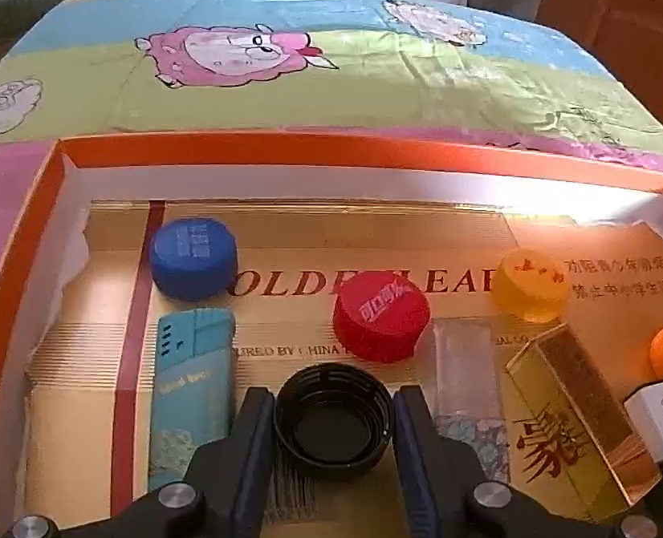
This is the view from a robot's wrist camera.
Comparing the teal lighter near 191,396 with the orange-rimmed cardboard tray near 342,151, the nearer to the camera is the teal lighter.
The range from the camera to the blue cap near 191,256 is 15.4cm.
In this photo, of the cartoon-printed cloth near 262,67 and the black bottle cap near 334,426, the more distant one is the cartoon-printed cloth.
Measured from the camera, pixel 371,143 is 18.2cm away.
The z-distance from the camera to the yellow cap near 530,281 is 16.7cm.
Between pixel 536,515 and the red cap near 382,316, the one lying at greater depth is the red cap near 382,316.
Pixel 101,95 has a depth from the camera of 24.6cm.
Going straight from the red cap near 382,316 to the cartoon-printed cloth near 262,67 covers 20.4cm.
